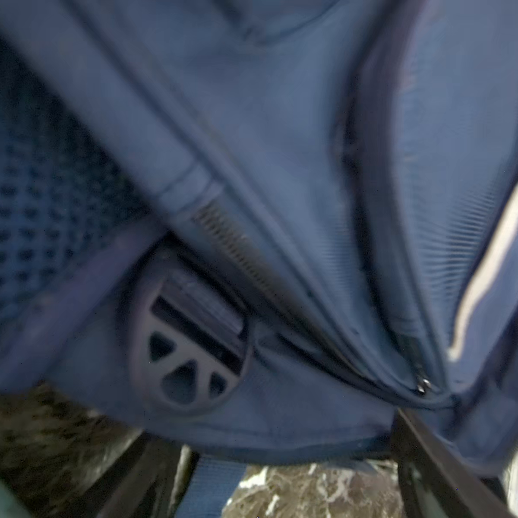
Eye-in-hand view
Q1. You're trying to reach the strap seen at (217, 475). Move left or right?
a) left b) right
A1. a

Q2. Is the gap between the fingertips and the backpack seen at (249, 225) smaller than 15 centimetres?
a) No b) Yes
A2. b

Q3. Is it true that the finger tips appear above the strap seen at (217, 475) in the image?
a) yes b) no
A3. a

